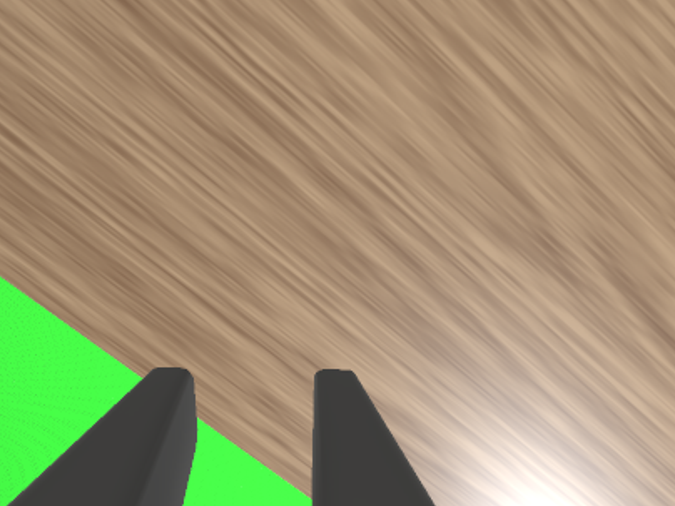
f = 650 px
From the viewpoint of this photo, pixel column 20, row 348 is 45.2 inches away.
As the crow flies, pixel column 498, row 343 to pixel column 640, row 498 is 3.9 inches.
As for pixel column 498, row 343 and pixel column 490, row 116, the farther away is pixel column 498, row 343.
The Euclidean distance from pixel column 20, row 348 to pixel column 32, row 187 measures 41.5 inches.
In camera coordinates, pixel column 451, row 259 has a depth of 9.4 inches.
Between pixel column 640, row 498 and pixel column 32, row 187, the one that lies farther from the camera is pixel column 640, row 498.
